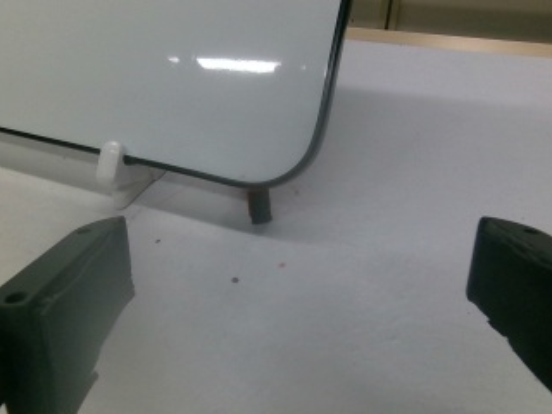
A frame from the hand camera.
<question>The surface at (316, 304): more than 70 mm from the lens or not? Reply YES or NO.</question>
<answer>YES</answer>
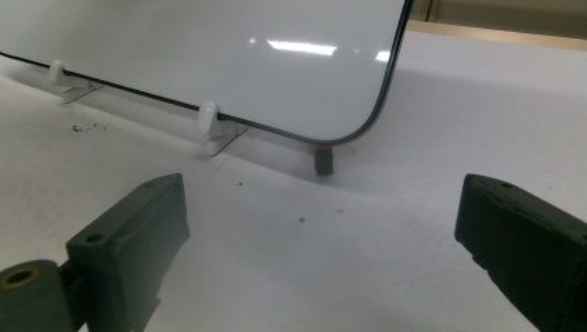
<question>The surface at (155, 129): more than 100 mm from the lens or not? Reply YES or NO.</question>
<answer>YES</answer>
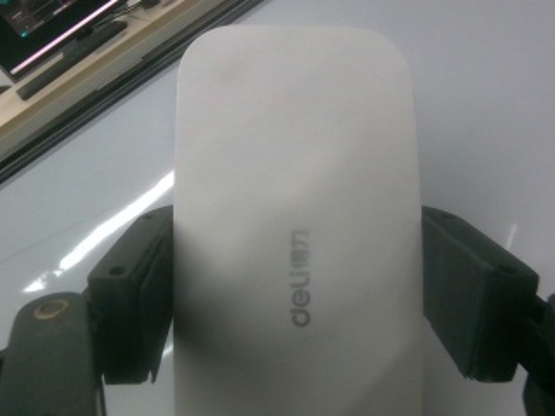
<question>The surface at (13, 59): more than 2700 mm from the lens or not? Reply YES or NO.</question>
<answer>NO</answer>
